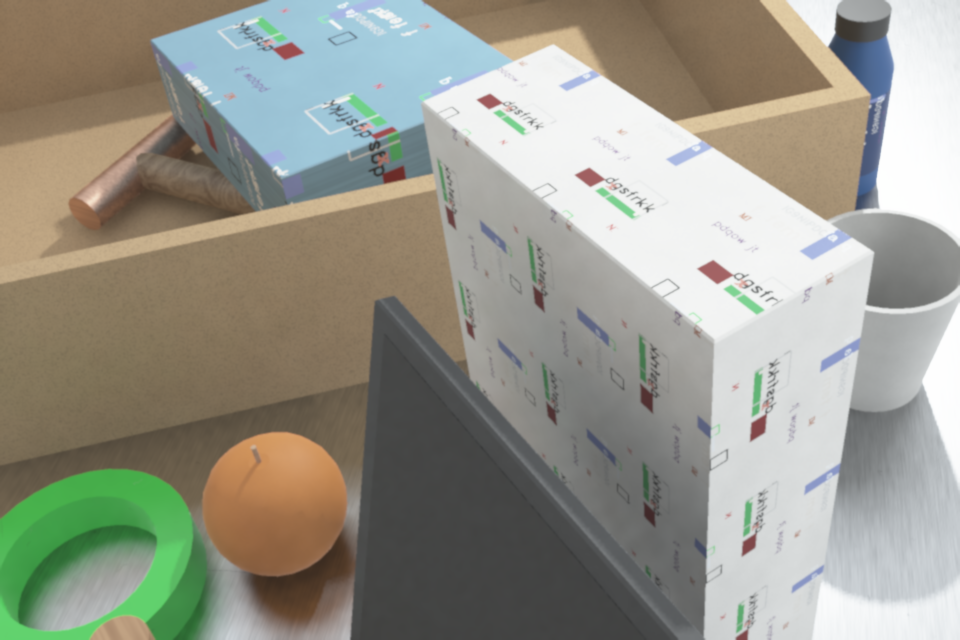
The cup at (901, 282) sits 577 mm from the camera.
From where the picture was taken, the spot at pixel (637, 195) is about 352 mm away.
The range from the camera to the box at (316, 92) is 681 mm.
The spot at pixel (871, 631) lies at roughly 483 mm from the camera.
